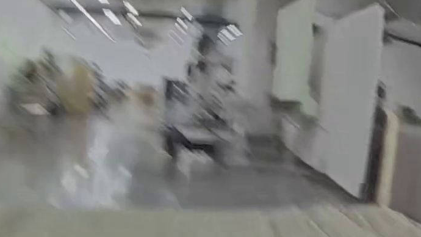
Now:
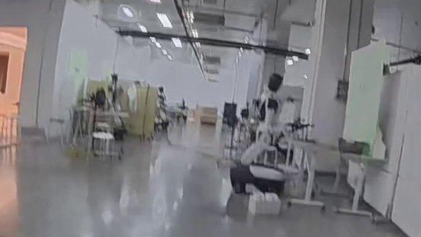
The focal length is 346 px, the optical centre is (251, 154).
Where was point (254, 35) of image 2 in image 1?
[189, 6]
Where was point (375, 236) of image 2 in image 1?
[312, 192]
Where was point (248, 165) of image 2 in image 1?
[177, 127]
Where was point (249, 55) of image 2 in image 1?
[185, 28]
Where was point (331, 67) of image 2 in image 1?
[263, 31]
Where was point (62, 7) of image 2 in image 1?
out of view
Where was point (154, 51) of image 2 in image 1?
[90, 27]
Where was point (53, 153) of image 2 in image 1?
out of view
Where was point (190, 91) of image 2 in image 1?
[128, 69]
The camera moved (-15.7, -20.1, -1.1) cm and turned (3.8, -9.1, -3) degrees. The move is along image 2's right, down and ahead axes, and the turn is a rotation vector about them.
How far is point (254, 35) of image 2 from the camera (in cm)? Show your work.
In image 1: (189, 6)
Lens distortion: too large to triangulate
Estimated depth: about 804.9 cm
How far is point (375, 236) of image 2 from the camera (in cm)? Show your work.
In image 1: (312, 192)
Lens distortion: too large to triangulate
Estimated depth: about 330.9 cm
